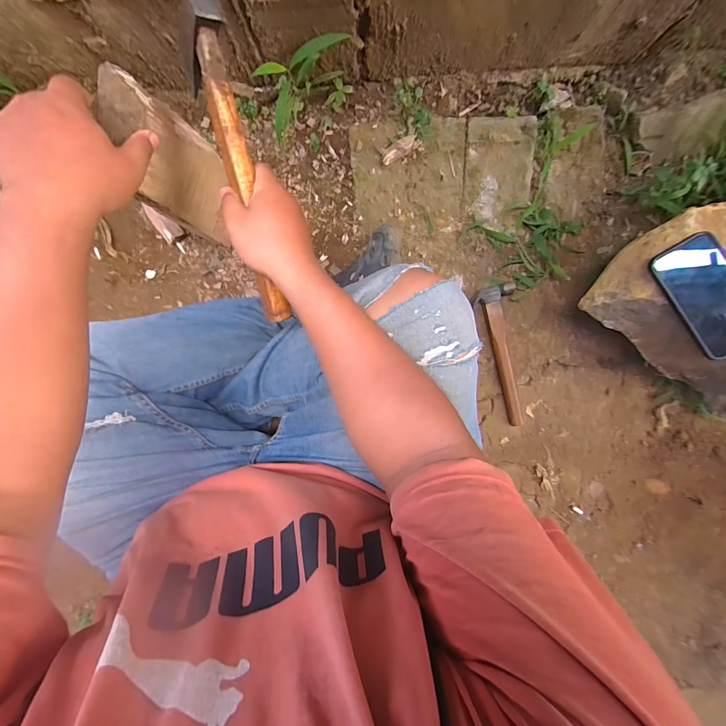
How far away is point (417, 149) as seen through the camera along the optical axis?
0.613 metres

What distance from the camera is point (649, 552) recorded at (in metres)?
0.717

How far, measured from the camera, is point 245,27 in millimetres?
483

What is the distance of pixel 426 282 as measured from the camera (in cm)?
40.5

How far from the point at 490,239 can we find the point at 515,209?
0.219ft

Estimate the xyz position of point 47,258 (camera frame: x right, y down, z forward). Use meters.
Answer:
(-0.250, -0.083, 0.269)

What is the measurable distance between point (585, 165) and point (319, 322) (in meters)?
0.603

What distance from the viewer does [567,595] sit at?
0.688ft

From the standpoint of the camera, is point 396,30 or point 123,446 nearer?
point 123,446

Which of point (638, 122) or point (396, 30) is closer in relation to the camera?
point (396, 30)

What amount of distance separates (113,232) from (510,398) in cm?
82.1

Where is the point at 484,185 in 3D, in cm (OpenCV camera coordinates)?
(22.0, -32.2, 61.6)

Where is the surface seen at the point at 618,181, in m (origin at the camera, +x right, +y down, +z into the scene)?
(0.458, -0.326, 0.610)

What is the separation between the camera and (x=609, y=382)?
671mm

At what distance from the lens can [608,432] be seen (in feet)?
2.260

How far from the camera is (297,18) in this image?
47.2 cm

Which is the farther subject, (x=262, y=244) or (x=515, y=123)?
(x=515, y=123)

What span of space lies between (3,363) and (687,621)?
1.223 meters

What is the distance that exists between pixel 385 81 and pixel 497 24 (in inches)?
7.41

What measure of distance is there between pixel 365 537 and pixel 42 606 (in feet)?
0.784

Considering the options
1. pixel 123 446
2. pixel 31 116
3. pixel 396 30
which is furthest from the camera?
pixel 396 30

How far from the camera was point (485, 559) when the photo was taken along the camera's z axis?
0.745ft

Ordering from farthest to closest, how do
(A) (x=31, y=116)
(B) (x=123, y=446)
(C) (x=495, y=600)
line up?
(B) (x=123, y=446) → (A) (x=31, y=116) → (C) (x=495, y=600)
